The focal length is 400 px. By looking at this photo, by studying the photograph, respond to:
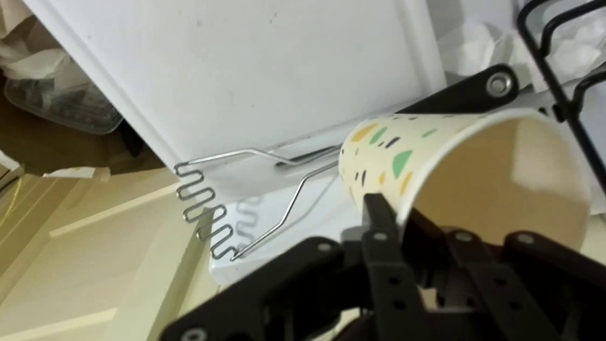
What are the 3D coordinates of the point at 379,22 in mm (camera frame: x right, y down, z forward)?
(58, -112, 301)

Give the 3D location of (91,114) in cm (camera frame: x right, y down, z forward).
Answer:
(-34.8, -9.3, 66.3)

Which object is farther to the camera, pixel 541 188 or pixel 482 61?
pixel 482 61

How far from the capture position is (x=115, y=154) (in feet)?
2.098

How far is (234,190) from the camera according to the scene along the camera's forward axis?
43.6 centimetres

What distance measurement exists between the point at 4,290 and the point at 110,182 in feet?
1.400

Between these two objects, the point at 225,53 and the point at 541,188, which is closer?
the point at 541,188

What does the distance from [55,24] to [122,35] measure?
5.5 cm

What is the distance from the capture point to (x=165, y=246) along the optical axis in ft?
1.956

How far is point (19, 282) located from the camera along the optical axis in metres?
1.135

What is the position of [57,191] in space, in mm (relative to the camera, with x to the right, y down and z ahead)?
(-918, 78, 1508)

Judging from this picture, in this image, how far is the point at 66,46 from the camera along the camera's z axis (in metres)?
0.344

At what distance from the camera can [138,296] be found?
552 millimetres

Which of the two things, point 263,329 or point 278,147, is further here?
point 278,147

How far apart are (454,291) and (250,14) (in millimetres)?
268

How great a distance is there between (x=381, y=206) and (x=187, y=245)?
1.555ft

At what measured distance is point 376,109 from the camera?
0.351m

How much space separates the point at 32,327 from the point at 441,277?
42.36 inches

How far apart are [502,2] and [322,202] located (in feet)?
0.787

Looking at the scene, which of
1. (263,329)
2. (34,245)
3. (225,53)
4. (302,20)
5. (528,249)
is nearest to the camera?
(263,329)

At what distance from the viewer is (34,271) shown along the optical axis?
44.91 inches

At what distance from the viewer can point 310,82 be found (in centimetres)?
33.9

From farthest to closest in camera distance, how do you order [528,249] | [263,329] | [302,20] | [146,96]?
[146,96]
[302,20]
[528,249]
[263,329]
